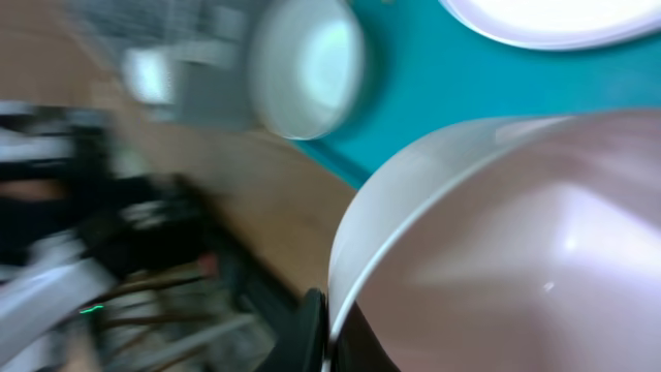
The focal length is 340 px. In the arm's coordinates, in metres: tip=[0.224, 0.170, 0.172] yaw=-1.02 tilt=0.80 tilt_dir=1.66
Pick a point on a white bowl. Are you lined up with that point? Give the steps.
White bowl: pixel (308, 50)
Spot straight below the gripper: (382, 279)
Gap right in the picture ≈ -0.179 m
Gap up in the picture ≈ 0.140 m
Picture right, in the arm's axes = (cos(yaw), sin(yaw)) = (cos(-1.02), sin(-1.02)) = (0.523, -0.852)
Picture up, in the arm's axes = (-sin(yaw), cos(yaw)) = (0.852, 0.523)
Move = gap right · picture right + gap up · picture up = -0.179 · (0.523, -0.852) + 0.140 · (0.852, 0.523) = (0.026, 0.226) m
Goal = tip + move = (0.224, 0.170) + (0.026, 0.226) = (0.250, 0.396) m
Length of the move = √(0.026² + 0.226²) = 0.227 m
Lined up (within 0.02 m)? 0.227 ≥ 0.02, so no
